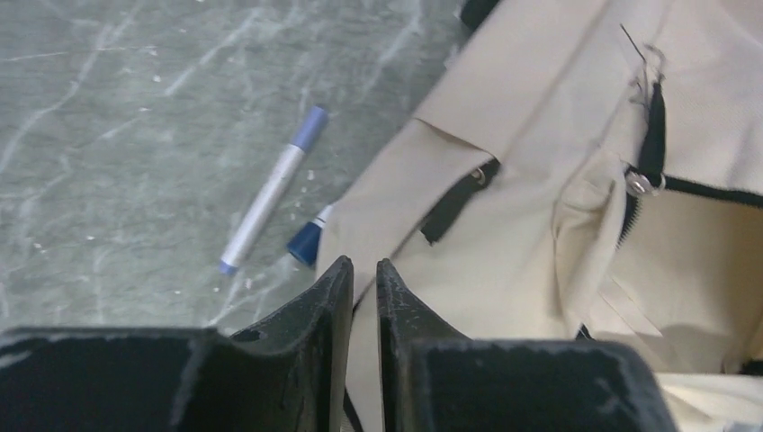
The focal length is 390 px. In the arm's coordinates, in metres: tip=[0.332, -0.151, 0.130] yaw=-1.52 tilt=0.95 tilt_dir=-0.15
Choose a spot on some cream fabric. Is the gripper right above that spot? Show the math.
Cream fabric: at (525, 274)
Spot straight below the gripper: (323, 249)
Error right in the image ~ 0.096 m
Error up in the image ~ -0.009 m
Image right, in the arm's axes = (cos(yaw), sin(yaw)) = (cos(-1.52), sin(-1.52)) = (0.051, -0.999)
Image up, in the arm's axes = (-sin(yaw), cos(yaw)) = (0.999, 0.051)
Move = error right * image right + error up * image up = 0.096 * (0.051, -0.999) + (-0.009) * (0.999, 0.051) = (-0.004, -0.096) m
New position = tip + move = (0.332, -0.151) + (-0.004, -0.096) = (0.328, -0.247) m
Distance to move = sqrt((-0.004)**2 + (-0.096)**2) = 0.096 m
Lined up (within 0.02 m)? 0.096 >= 0.02, so no
